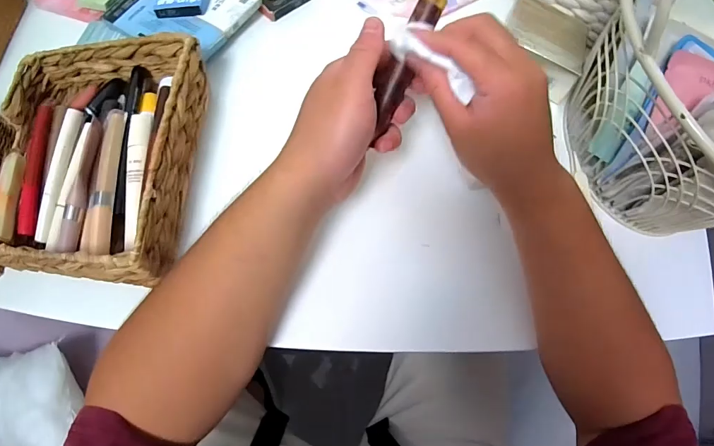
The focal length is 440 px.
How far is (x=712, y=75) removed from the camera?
0.838 ft

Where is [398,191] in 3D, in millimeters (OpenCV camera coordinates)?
(33, -25, 346)

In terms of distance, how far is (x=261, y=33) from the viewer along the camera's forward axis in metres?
0.396

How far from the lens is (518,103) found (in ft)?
0.757

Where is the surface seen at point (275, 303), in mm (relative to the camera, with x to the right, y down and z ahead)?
(-54, 53, 279)

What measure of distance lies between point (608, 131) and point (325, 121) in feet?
0.766

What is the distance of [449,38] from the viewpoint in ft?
0.786

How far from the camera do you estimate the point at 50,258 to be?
249 mm

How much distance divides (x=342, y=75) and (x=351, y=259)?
0.148 m

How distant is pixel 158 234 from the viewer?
283 millimetres

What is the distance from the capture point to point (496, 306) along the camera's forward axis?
33.3 centimetres

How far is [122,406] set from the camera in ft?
0.745

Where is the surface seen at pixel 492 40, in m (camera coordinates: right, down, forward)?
(0.080, -0.111, 0.237)

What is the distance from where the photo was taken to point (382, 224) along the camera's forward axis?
1.122 ft
